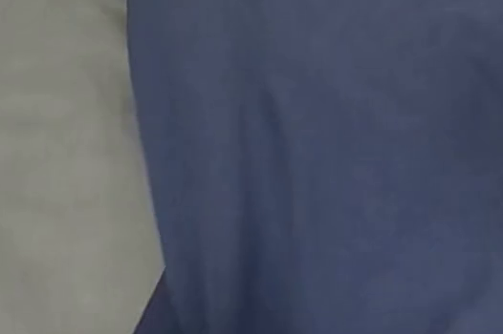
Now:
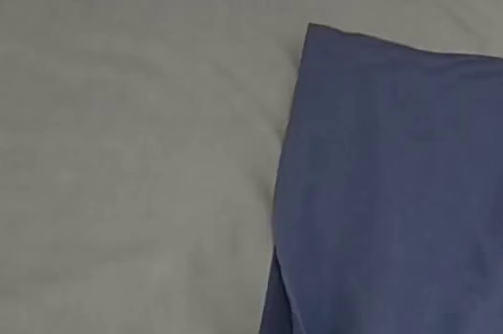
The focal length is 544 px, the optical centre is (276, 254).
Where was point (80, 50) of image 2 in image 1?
out of view
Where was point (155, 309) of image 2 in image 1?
[10, 84]
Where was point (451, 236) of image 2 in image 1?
[243, 0]
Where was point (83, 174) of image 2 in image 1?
out of view
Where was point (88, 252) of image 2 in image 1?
out of view
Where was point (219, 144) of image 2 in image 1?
out of view
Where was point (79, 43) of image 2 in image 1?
out of view
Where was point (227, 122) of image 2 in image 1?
out of view
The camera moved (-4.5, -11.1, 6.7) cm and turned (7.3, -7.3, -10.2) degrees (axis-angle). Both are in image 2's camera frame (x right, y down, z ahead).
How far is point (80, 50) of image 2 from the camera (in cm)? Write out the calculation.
In image 1: out of view, so can't triangulate
Estimated depth ≈ 44.0 cm
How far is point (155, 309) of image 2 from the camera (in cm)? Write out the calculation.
In image 1: (10, 84)
Lens distortion: too large to triangulate
Estimated depth ≈ 24.8 cm
